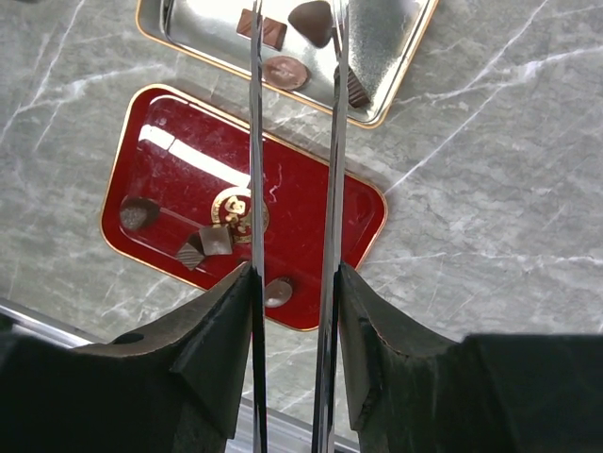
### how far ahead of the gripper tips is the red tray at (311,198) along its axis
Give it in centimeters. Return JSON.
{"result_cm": 15.6}

